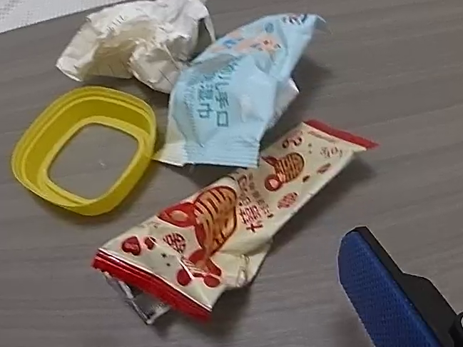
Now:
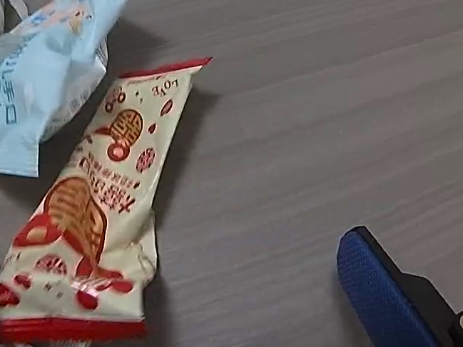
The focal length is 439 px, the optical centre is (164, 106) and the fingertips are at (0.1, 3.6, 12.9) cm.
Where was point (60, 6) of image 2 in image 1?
[246, 34]
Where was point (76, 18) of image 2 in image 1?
[267, 46]
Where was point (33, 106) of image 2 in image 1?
[250, 114]
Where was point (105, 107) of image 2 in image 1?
[282, 142]
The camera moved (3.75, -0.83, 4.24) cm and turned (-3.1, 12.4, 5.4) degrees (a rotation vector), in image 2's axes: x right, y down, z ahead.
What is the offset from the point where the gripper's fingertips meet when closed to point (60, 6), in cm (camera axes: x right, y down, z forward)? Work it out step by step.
Match in image 1: (246, 34)
Lens distortion: too large to triangulate
Depth ≈ 19.6 cm
Right of the camera ≈ -4.9 cm
Down from the camera ≈ -4.7 cm
Offset = (right, down, depth) - fingertips = (-4.9, -4.7, 19.6) - (0.1, 3.6, 12.9) = (-5.0, -8.3, 6.7) cm
Would closing now pinch that exact spot? no
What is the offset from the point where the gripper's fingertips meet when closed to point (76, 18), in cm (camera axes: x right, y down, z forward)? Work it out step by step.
Match in image 1: (267, 46)
Lens distortion: small
Corrected for the turn = (267, 46) rotated by (3.1, -12.4, -5.4) degrees = (164, 18)
Shift in x = 164 - 76 = 88 px
Pixels from centre = 164 - 164 = 0 px
Depth = (focal length × move right - pixels from centre × move ahead) / shift = (439 × 3.75 - 0 × 4.24) / 88 = (1646.25 - 0) / 88 = 1646.25 / 88 = 18.7 cm
Right of the camera ≈ -3.9 cm
Down from the camera ≈ -3.9 cm
Offset = (right, down, depth) - fingertips = (-3.9, -3.9, 18.7) - (0.1, 3.6, 12.9) = (-4.0, -7.5, 5.8) cm
Would closing now pinch that exact spot? no
